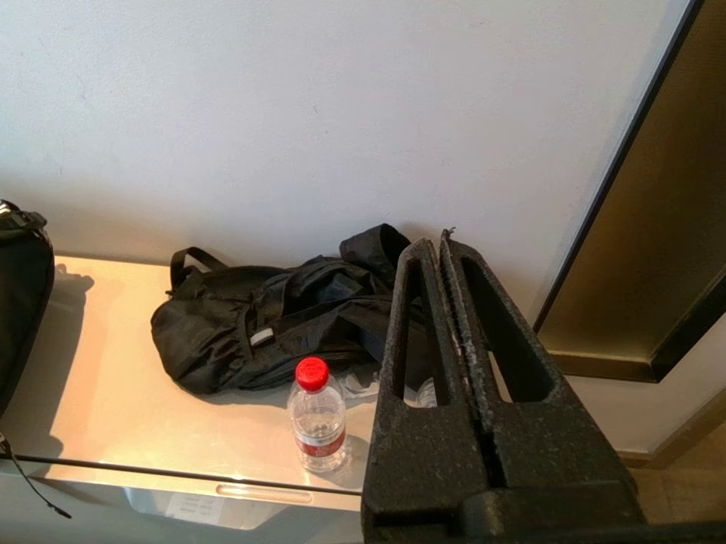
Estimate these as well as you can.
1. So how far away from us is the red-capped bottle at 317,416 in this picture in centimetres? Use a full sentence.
The depth of the red-capped bottle at 317,416 is 50.3 centimeters.
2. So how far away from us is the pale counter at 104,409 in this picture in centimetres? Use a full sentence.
The depth of the pale counter at 104,409 is 66.3 centimeters.
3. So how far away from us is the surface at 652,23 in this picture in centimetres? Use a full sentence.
The depth of the surface at 652,23 is 48.0 centimeters.
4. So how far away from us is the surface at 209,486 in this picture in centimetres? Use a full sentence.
The depth of the surface at 209,486 is 60.4 centimeters.
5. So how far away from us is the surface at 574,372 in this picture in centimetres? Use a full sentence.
The depth of the surface at 574,372 is 99.1 centimeters.
